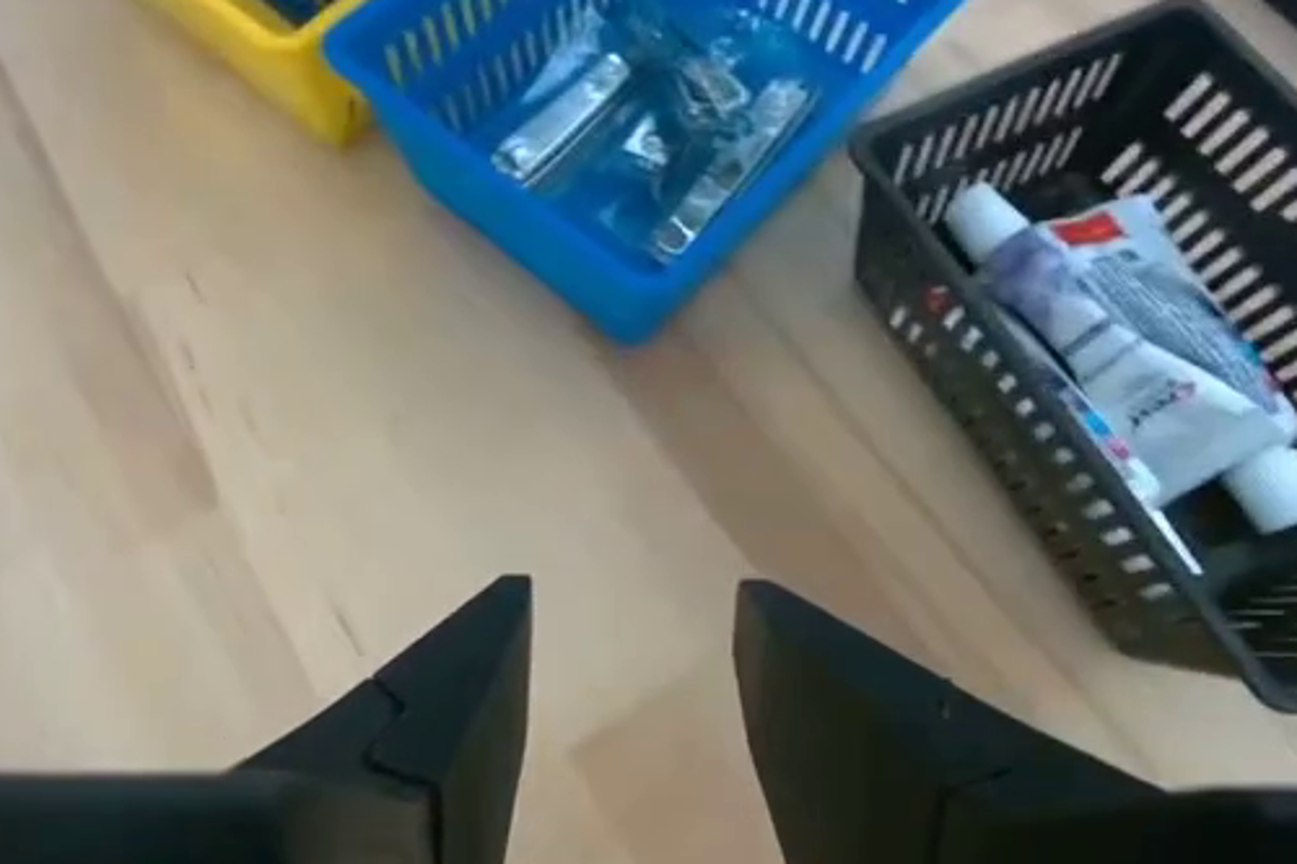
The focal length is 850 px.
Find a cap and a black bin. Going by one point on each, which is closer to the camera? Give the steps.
Cap: at (1272, 486), depth ≈ 20.8 cm
Black bin: at (1145, 110), depth ≈ 23.6 cm
Depths: 20.8 < 23.6
Answer: cap
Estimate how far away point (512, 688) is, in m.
0.09
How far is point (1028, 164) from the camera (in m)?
0.25
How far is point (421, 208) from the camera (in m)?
0.26
